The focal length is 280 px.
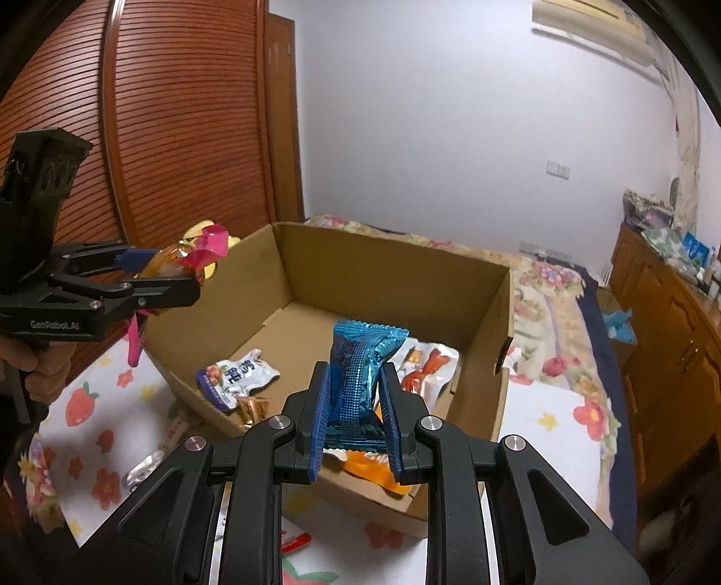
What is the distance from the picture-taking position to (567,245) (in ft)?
4.99

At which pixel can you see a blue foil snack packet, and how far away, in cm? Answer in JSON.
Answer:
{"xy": [360, 378], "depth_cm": 10.8}

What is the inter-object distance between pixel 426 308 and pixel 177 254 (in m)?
0.26

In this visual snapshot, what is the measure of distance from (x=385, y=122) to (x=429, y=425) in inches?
80.80

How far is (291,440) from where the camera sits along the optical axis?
75 mm

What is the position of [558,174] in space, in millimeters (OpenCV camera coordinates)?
(1340, -805, 1311)

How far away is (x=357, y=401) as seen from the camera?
103mm

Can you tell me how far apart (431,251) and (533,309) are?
2.595 ft

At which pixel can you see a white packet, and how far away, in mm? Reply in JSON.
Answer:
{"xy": [239, 374], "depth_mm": 284}

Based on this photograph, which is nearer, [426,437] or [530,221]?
[426,437]

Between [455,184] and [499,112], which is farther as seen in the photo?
[455,184]

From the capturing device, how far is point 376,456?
0.21m

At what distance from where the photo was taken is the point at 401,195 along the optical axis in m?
1.95

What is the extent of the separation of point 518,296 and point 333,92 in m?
1.88

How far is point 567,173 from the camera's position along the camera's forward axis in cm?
127.4

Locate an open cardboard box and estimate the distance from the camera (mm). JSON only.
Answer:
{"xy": [387, 266], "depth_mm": 312}

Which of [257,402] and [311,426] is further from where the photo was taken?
[257,402]

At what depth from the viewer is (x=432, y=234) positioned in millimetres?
2003

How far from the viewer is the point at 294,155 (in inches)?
78.40

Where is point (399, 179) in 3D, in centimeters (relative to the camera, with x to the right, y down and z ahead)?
(33.9, -86.3, 188.0)
